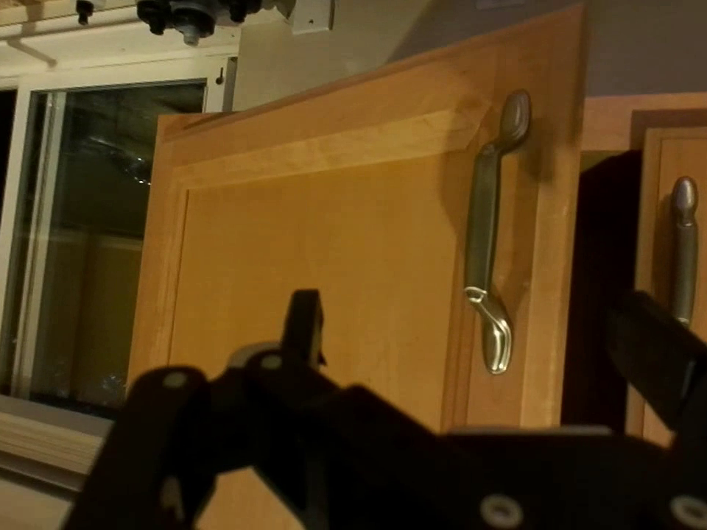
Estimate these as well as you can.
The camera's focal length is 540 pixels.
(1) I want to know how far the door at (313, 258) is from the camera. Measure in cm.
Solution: 41.2 centimeters
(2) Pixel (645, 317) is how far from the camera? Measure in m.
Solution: 0.140 meters
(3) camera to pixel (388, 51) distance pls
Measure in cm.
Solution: 81.9 centimeters
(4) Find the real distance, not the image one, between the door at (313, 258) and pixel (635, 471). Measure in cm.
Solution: 33.8 centimeters
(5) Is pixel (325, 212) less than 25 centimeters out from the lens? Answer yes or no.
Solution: No
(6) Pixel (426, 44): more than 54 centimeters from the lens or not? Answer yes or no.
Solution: Yes
